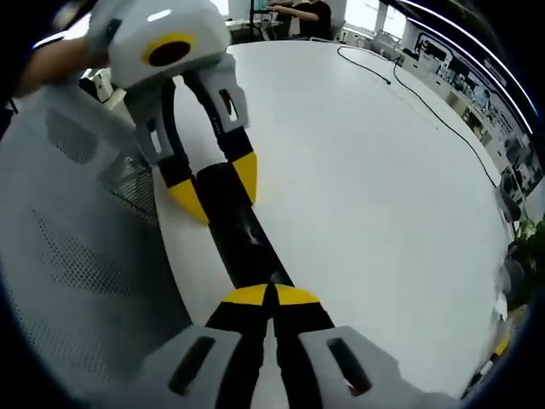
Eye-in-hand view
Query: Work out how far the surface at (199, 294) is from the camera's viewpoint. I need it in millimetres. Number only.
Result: 132
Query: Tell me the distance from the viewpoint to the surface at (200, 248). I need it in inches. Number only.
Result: 6.0
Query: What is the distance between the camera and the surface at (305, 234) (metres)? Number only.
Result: 0.159
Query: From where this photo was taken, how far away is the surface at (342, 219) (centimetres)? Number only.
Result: 16.6
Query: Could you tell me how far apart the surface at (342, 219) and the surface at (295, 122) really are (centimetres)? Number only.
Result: 15.0
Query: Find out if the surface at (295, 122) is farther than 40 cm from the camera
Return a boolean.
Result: False
